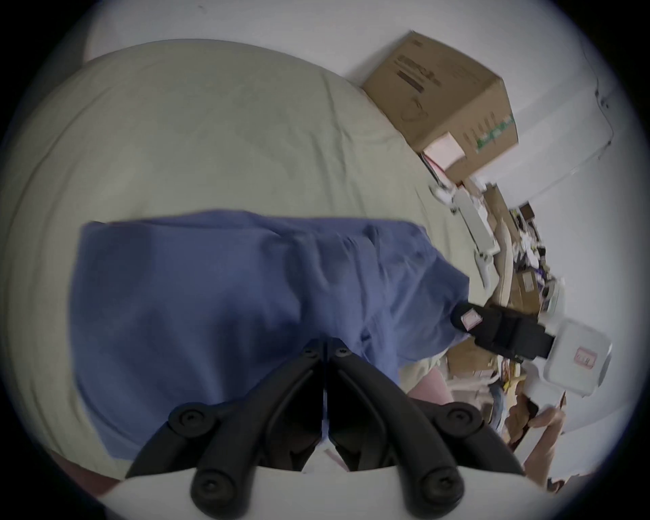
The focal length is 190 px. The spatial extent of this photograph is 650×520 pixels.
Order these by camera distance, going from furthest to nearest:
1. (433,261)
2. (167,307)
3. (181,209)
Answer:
(433,261)
(181,209)
(167,307)

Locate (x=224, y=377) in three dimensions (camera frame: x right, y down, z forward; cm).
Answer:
(-6.5, 7.5, 9.8)

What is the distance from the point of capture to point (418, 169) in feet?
1.65

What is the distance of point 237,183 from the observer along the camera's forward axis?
0.541 feet

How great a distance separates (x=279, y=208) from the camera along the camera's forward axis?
18.0 cm

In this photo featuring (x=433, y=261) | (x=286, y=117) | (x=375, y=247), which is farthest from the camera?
(x=286, y=117)

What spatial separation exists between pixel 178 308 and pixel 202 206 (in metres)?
0.09

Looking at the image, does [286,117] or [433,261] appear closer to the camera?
[433,261]

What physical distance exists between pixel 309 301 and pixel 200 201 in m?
0.12

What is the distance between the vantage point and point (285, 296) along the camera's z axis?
0.13 metres

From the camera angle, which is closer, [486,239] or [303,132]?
[303,132]

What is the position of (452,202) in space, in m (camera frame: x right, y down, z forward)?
(0.417, -0.191, 0.527)

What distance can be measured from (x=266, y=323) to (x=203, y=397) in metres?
0.07

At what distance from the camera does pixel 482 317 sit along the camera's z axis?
15.5 cm

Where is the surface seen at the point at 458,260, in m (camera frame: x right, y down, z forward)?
(0.316, -0.001, 0.388)

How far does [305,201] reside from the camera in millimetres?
201

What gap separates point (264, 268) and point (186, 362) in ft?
0.28

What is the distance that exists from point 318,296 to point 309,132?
10.53 inches

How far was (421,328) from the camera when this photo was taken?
0.633 ft

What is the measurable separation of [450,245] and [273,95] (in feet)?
1.62

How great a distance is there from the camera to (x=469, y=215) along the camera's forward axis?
59.2 cm

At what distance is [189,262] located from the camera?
0.366ft

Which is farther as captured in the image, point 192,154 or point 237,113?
point 237,113
